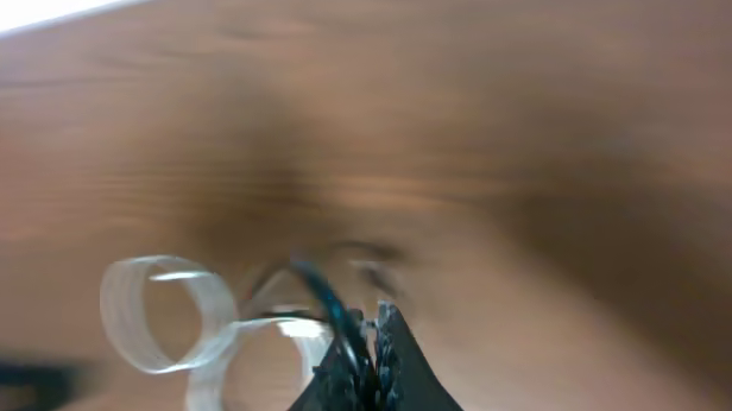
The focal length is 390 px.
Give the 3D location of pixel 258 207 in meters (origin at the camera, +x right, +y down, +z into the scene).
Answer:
(-0.103, 0.002, 0.369)

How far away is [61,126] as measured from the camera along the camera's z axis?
0.485m

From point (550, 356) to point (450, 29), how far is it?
1.004ft

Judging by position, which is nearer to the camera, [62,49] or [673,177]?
[673,177]

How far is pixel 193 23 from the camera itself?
486mm

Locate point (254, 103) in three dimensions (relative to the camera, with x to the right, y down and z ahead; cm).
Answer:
(-12.0, -11.0, 41.5)

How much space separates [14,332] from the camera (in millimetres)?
393

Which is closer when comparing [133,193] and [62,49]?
[133,193]

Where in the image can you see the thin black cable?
(330, 308)

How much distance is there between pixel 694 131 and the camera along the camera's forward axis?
0.294m

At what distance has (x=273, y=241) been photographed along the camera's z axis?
35.3cm

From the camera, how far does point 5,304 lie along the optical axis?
1.341 ft

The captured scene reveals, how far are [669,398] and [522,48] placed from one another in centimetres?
29.4

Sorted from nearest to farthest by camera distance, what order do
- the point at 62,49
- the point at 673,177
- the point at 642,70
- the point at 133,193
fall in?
the point at 673,177
the point at 642,70
the point at 133,193
the point at 62,49

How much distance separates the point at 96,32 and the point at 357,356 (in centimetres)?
65.6

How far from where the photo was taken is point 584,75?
33.1cm

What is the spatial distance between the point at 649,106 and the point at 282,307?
13.50 inches

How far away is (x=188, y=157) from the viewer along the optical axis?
0.413 meters
